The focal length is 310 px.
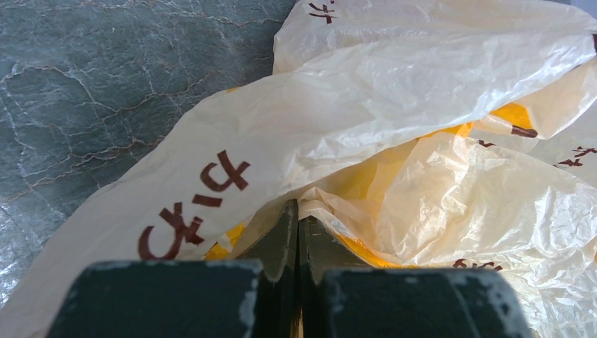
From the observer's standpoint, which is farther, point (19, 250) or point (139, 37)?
point (139, 37)

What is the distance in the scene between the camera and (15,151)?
0.347 ft

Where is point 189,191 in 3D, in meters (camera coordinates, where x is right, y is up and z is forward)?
(-0.032, -0.006, 0.085)

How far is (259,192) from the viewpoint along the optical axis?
0.298 ft

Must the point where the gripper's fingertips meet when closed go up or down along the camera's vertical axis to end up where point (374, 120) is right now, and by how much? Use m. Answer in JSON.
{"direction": "up", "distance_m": 0.036}

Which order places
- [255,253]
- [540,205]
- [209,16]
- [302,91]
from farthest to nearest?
[209,16]
[540,205]
[302,91]
[255,253]

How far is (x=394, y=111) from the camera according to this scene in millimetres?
108

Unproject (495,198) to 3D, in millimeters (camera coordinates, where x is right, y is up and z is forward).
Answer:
(81, -12, 128)

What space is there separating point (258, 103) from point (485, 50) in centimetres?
9.0

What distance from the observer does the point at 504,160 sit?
5.29 inches

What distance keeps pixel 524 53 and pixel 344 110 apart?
3.01 inches

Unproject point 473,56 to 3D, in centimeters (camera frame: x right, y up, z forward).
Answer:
(6.5, 4.4, 11.6)

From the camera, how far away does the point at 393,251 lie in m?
0.117

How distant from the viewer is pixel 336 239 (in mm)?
97

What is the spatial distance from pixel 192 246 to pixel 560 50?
15.1cm

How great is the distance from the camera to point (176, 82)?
0.139 metres

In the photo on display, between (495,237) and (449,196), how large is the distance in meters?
0.027

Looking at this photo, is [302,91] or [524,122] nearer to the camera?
[302,91]

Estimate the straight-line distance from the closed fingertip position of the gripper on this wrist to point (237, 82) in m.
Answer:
0.072

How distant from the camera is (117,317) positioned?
0.030 meters

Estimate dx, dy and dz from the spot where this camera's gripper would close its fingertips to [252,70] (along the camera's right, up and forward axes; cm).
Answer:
(-2.5, 7.2, 1.4)

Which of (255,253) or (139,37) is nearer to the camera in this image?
(255,253)

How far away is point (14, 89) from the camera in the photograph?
0.107 meters

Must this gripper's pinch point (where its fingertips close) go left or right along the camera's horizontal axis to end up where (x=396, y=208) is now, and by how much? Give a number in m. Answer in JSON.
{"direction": "right", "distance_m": 0.038}

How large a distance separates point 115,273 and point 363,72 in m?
0.102

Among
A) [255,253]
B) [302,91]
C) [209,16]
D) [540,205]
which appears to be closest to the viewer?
[255,253]

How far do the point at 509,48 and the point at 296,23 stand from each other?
3.69 inches
